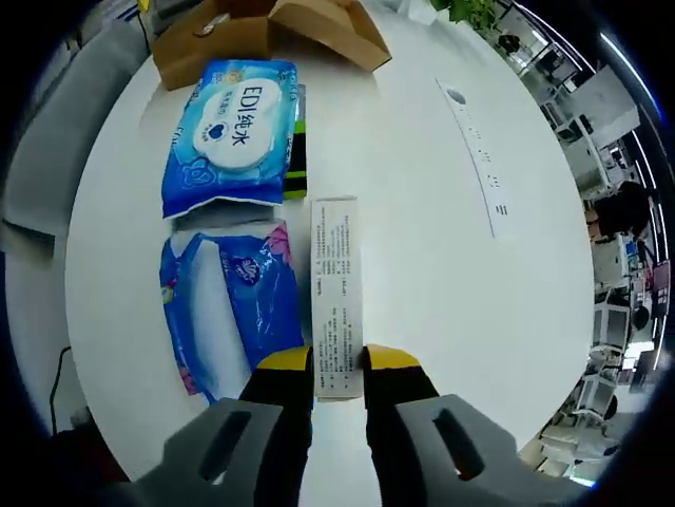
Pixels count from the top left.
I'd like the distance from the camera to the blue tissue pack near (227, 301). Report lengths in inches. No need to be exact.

Somewhere near 4in.

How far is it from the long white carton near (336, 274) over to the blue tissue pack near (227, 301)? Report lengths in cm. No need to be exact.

I get 6cm.

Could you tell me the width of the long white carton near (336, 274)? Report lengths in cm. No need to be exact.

Approximately 3cm.

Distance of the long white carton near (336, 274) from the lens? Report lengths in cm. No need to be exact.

That's 12cm.

